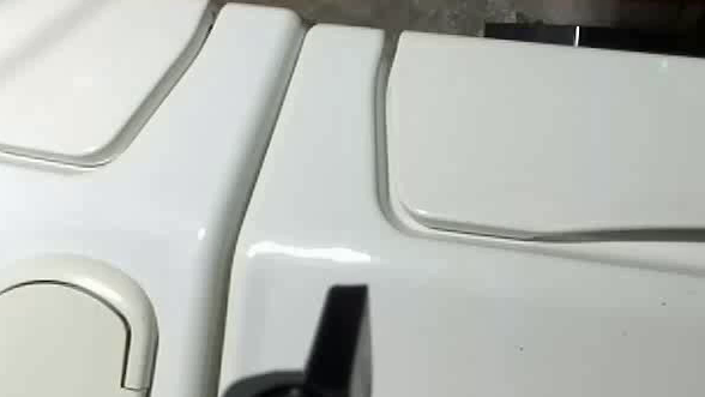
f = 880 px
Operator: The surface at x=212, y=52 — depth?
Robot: 58.7 centimeters
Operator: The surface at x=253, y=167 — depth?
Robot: 54.5 centimeters
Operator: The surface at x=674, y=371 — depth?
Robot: 45.3 centimeters
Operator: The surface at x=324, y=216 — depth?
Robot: 52.1 centimeters
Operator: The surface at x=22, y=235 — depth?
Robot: 55.8 centimeters
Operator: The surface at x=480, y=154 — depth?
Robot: 51.9 centimeters
